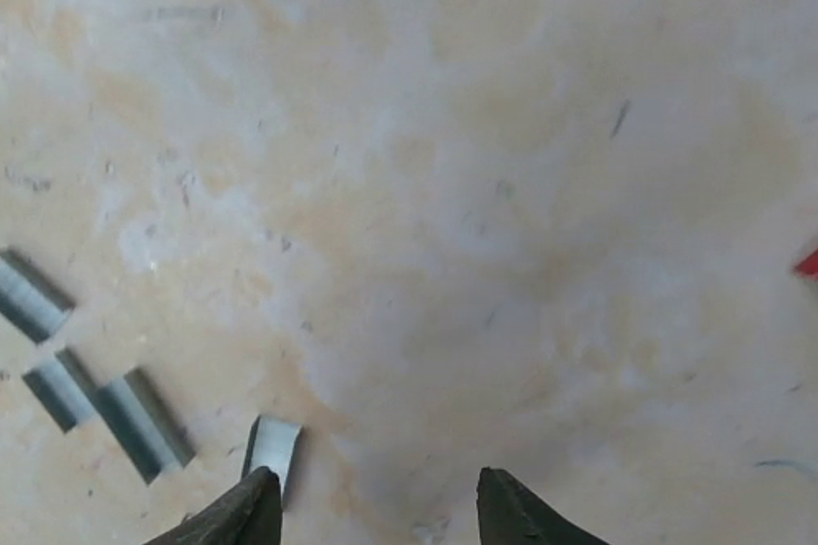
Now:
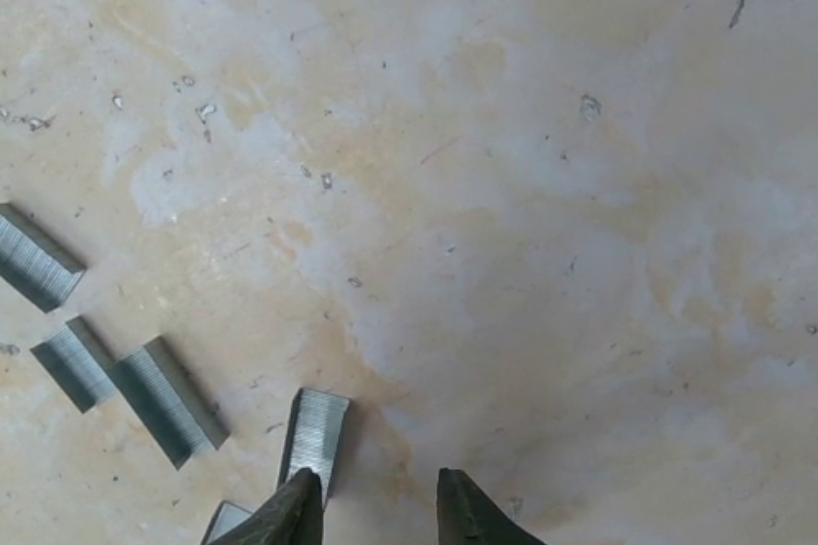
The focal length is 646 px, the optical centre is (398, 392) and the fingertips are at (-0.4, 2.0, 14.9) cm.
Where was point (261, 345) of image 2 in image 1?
[226, 378]
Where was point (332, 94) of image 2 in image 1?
[292, 172]
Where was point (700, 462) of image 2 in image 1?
[601, 487]
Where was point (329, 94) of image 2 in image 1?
[289, 172]
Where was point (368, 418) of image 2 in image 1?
[316, 444]
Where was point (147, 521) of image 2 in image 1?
[116, 532]
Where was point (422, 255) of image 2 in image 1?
[365, 306]
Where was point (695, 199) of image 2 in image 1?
[590, 269]
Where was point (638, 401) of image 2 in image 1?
[547, 434]
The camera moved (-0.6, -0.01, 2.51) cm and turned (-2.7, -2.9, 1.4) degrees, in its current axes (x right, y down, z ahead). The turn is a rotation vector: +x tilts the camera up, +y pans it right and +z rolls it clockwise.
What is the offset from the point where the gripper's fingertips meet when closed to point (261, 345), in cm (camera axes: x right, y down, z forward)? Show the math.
In image 1: (226, 378)
Lens distortion: small
Corrected for the turn = (226, 378) rotated by (2.7, 2.9, -1.4) degrees = (260, 352)
Disparity in y = 352 - 345 = 7 px, too small to triangulate
Estimated depth: about 15.0 cm
Right of the camera = (x - centre x) * depth / focal length = (261 - 398) * 15.0 / 646 = -3.2 cm
Down from the camera = (y - centre y) * depth / focal length = (345 - 392) * 15.0 / 646 = -1.1 cm
From the fingertips = (right, down, depth) - fingertips = (-3.2, -1.1, 15.0) - (-0.4, 2.0, 14.9) = (-2.8, -3.1, 0.1) cm
Between the fingers? no
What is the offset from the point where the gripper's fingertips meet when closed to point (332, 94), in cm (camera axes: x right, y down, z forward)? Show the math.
In image 1: (292, 172)
Lens distortion: small
Corrected for the turn = (292, 172) rotated by (2.7, 2.9, -1.4) degrees = (318, 141)
Disparity in y = 141 - 94 = 47 px
Pixels from centre = 141 - 392 = -251 px
Depth = (focal length * move down - pixels from centre * move ahead) / disparity = (646 * (-0.01) - (-251) * 2.51) / 47 = (-6.46 - (-630.01)) / 47 = 623.55 / 47 = 13.3 cm
Right of the camera = (x - centre x) * depth / focal length = (332 - 398) * 13.3 / 646 = -1.4 cm
Down from the camera = (y - centre y) * depth / focal length = (94 - 392) * 13.3 / 646 = -6.1 cm
From the fingertips = (right, down, depth) - fingertips = (-1.4, -6.1, 13.3) - (-0.4, 2.0, 14.9) = (-1.0, -8.1, -1.6) cm
Between the fingers? no
